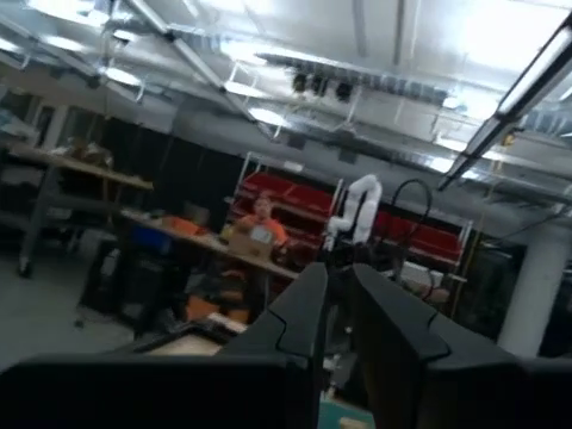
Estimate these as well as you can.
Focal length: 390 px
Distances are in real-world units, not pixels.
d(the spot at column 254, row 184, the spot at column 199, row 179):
0.61 m
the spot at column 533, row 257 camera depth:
4.09 m
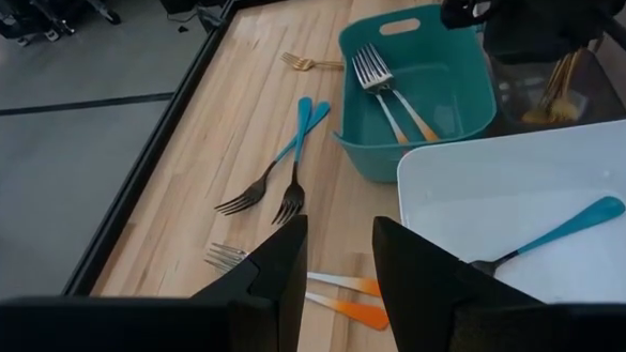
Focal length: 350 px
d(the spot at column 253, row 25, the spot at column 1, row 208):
2.21 m
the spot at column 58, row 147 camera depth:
2.22 m
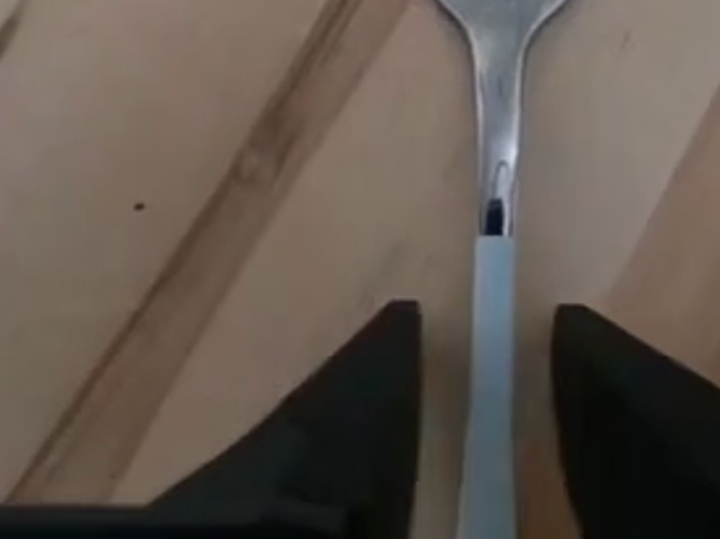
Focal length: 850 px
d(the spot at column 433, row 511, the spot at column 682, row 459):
0.05 m
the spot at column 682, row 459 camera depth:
0.07 m
